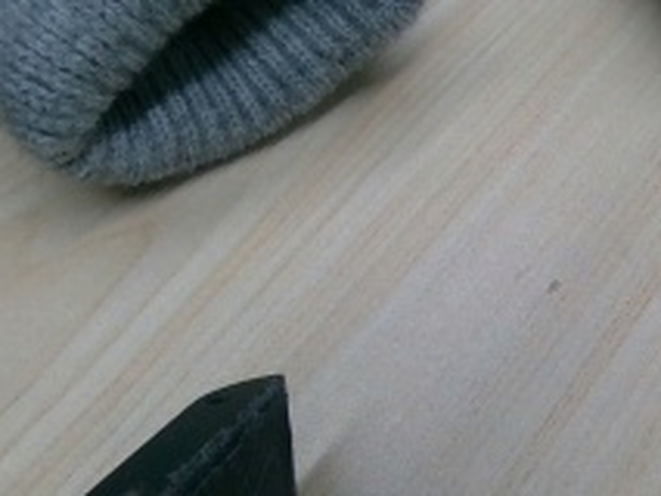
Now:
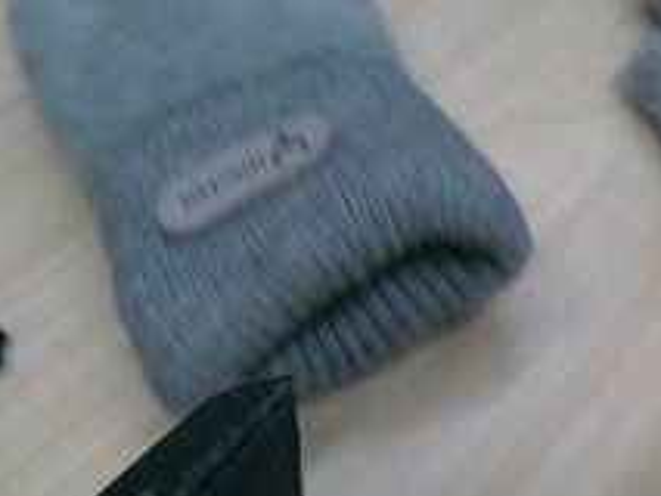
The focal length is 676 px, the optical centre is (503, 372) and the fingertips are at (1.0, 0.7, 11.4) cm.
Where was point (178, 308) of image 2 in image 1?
[16, 8]
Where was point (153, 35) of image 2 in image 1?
out of view
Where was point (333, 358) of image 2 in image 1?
[223, 110]
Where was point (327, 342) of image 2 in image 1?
[213, 87]
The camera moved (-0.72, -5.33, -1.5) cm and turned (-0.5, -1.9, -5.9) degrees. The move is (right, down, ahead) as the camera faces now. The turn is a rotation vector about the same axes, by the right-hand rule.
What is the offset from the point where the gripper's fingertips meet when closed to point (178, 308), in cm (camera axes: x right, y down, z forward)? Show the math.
Match in image 1: (16, 8)
Lens distortion: small
Corrected for the turn = (16, 8) rotated by (0.5, 1.9, 5.9) degrees = (86, -38)
Parallax in y = -38 − 308 = -346 px
Pixels from centre = -38 − 372 = -410 px
Depth = (focal length × move down − pixels from centre × move ahead) / parallax = (676 × (-5.33) − (-410) × (-1.5)) / (-346) = (-3603.08 − 615) / (-346) = -4218.08 / (-346) = 12.2 cm
Right of the camera = (x − centre x) × depth / focal length = (178 − 503) × 12.2 / 676 = -5.9 cm
Down from the camera = (y − centre y) × depth / focal length = (308 − 372) × 12.2 / 676 = -1.2 cm
From the fingertips = (right, down, depth) − fingertips = (-5.9, -1.2, 12.2) − (1.0, 0.7, 11.4) = (-6.9, -1.9, 0.8) cm
If I closed now, would that point be between the fingertips? no
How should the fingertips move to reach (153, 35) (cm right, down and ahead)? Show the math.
Match in image 1: out of view, so can't triangulate
Depth by eye ≈ 17.6 cm
Right of the camera ≈ -9.2 cm
Down from the camera ≈ -8.9 cm
From the fingertips = (right, down, depth) − fingertips = (-9.2, -8.9, 17.6) − (1.0, 0.7, 11.4) = (-10.2, -9.6, 6.2) cm
If I closed now, would that point be between the fingertips? no
